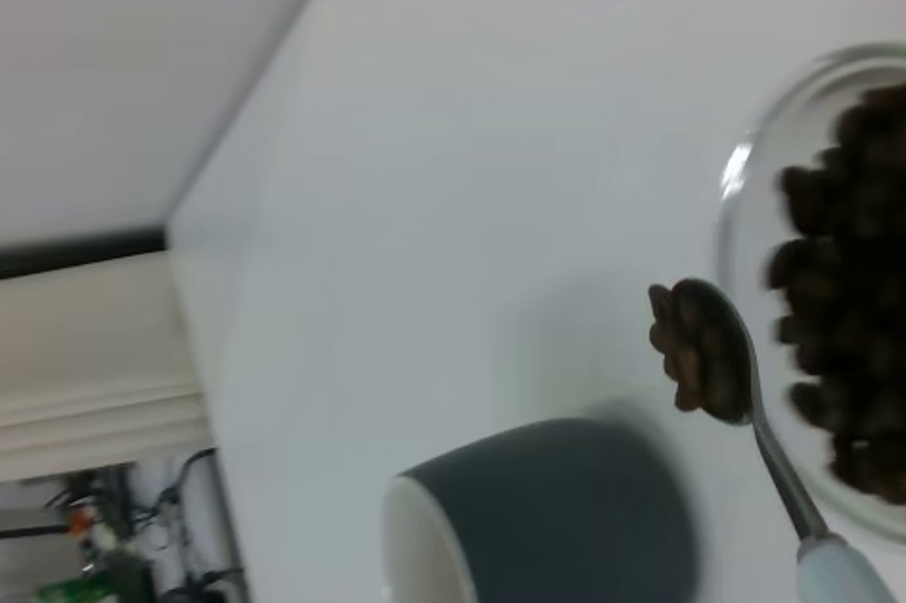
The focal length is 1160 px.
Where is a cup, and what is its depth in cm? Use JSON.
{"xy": [543, 554], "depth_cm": 36.3}
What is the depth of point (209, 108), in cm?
71.3
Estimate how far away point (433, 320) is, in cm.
53.7
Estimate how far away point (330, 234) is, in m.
0.630
